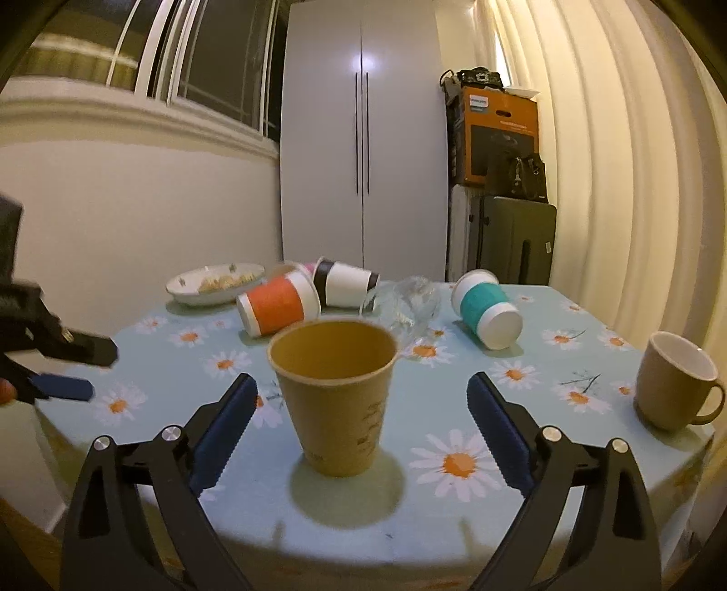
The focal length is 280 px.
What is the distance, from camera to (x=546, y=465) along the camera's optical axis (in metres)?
0.05

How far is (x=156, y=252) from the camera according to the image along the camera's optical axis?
67.4 cm

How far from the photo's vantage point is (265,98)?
4.061ft

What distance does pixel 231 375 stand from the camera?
0.25 m

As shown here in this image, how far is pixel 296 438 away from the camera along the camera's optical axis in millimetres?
184

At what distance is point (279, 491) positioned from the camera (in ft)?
0.45

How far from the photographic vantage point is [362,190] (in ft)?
5.03

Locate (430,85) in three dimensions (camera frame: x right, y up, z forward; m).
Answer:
(0.422, 1.298, 1.257)

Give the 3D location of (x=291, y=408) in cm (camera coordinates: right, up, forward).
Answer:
(-3.6, -5.5, 13.5)

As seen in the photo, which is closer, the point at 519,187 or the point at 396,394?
the point at 396,394

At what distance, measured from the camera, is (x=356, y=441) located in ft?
0.45

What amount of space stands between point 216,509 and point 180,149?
1008 millimetres

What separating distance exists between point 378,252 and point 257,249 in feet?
2.30

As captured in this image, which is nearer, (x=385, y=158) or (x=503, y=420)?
(x=503, y=420)

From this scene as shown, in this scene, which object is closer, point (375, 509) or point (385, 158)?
point (375, 509)

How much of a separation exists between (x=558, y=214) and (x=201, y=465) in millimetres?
1394

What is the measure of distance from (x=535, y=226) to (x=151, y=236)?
145.0cm

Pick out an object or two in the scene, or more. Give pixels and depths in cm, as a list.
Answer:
- brown paper cup (335,391): 11.8 cm
- daisy tablecloth (459,505): 12.5 cm
